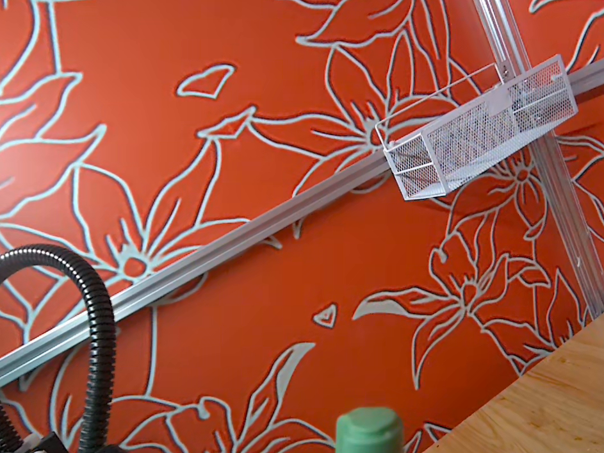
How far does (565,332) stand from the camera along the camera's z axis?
29.89 inches

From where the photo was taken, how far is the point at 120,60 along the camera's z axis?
65.2 cm

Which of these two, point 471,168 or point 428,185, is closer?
point 471,168

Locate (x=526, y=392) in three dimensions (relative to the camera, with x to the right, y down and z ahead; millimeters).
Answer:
(370, 257, 642)

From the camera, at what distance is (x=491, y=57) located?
0.752 metres

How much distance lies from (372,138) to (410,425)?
462 millimetres

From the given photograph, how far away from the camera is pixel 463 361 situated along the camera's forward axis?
724mm

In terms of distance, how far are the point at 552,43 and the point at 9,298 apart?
856 millimetres

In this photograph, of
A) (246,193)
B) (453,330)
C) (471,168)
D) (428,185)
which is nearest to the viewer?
(471,168)

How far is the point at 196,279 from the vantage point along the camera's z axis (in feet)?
2.145

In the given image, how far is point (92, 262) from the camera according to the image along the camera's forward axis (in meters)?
0.637

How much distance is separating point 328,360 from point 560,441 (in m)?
0.355

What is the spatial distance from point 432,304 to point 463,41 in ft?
1.414

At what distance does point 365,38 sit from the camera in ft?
2.335

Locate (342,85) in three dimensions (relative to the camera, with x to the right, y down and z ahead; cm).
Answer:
(7.0, -20.7, 70.3)

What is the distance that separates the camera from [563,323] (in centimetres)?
75.9

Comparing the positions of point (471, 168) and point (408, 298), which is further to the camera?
point (408, 298)

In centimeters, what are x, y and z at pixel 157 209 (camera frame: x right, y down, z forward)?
(-19.6, -1.8, 65.2)

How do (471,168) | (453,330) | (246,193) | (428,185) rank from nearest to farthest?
(471,168) < (428,185) < (246,193) < (453,330)

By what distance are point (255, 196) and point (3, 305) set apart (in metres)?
0.347

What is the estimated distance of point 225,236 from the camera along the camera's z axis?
0.646 meters

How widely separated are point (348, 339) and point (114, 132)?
43.6cm

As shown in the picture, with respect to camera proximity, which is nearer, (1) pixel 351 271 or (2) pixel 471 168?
(2) pixel 471 168
